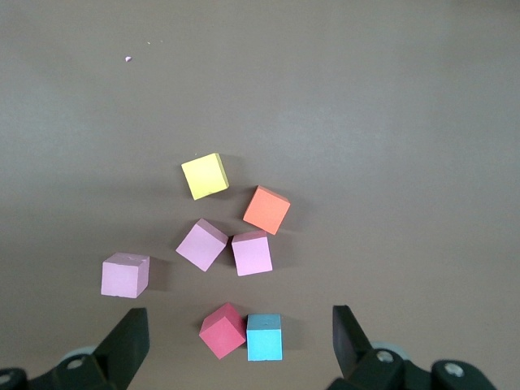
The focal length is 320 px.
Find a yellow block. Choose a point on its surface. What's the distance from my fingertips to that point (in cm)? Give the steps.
Where the fingertips would meet: pixel (241, 310), depth ~ 16.4 cm
Yellow block: pixel (205, 174), depth ~ 51.6 cm
Forward = object depth - fingertip depth = 51.6 - 16.4 = 35.2 cm
Right of the fingertips ~ -8.2 cm
Down from the fingertips ~ -9.6 cm
Distance = sqrt(forward**2 + right**2 + down**2) = sqrt(35.2**2 + (-8.2)**2 + (-9.6)**2) = 37.4 cm
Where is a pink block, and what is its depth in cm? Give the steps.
Position in the image: (125, 270)
Edge pixels: (123, 297), (126, 253)
Size in the image = sqrt((126 - 123)**2 + (297 - 253)**2) = 44 px
Real size ~ 7.8 cm
Depth = focal length * real size / size in the image = 320 * 7.8 / 44 = 56.7 cm
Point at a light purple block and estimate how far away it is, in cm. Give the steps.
Position in the image: (205, 241)
Edge pixels: (191, 261), (215, 227)
Size in the image = sqrt((215 - 191)**2 + (261 - 227)**2) = 42 px
Real size ~ 7.1 cm
Depth = focal length * real size / size in the image = 320 * 7.1 / 42 = 54.1 cm
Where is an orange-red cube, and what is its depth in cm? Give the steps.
Position in the image: (266, 211)
Edge pixels: (250, 202), (283, 218)
Size in the image = sqrt((283 - 250)**2 + (218 - 202)**2) = 37 px
Real size ~ 6.2 cm
Depth = focal length * real size / size in the image = 320 * 6.2 / 37 = 53.6 cm
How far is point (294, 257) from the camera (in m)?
0.590
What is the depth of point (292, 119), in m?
0.560
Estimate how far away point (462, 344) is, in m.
0.609
